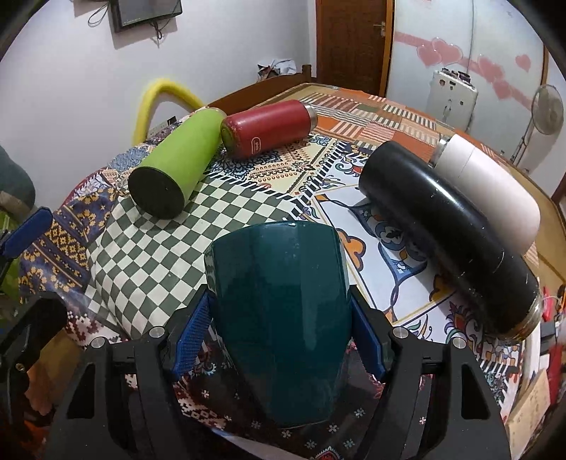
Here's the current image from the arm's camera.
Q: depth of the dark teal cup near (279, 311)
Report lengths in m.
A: 0.08
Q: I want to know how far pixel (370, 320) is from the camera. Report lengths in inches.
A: 3
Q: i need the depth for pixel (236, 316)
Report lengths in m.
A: 0.08
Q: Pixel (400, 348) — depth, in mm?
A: 61
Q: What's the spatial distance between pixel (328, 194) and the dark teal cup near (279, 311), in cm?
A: 16
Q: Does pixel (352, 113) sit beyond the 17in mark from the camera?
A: yep
